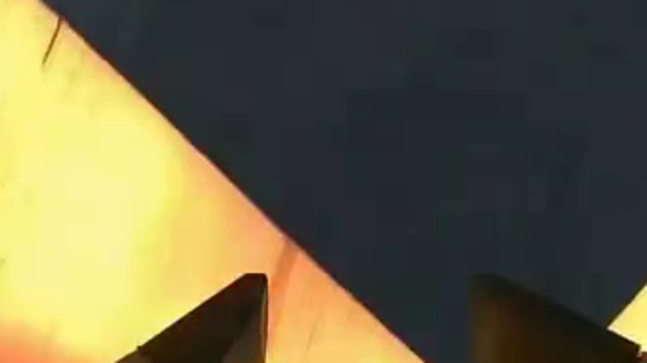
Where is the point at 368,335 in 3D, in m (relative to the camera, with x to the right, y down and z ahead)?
(0.012, 0.040, 0.161)

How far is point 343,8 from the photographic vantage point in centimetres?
16.0

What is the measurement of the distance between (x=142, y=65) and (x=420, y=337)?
0.100 metres

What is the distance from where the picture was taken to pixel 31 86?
15.5 cm

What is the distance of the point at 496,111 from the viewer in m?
0.163

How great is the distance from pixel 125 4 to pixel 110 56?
0.014 metres

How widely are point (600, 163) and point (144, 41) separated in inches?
4.83

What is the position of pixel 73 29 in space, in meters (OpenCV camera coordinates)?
(-0.063, -0.038, 0.156)

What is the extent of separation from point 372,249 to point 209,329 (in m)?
0.086

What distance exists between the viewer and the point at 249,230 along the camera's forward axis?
0.159m

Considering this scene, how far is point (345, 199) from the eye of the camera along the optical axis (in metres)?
0.161

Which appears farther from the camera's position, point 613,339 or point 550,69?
point 550,69

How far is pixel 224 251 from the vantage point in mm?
159

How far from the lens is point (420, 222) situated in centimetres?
16.2

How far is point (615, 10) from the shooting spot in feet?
0.540

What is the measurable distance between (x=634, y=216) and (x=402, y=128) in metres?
0.067

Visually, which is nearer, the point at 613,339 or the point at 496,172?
the point at 613,339

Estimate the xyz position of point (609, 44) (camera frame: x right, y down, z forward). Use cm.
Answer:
(7.6, -3.6, 16.5)

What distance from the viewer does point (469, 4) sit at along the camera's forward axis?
0.162m

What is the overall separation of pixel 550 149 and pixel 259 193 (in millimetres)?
77
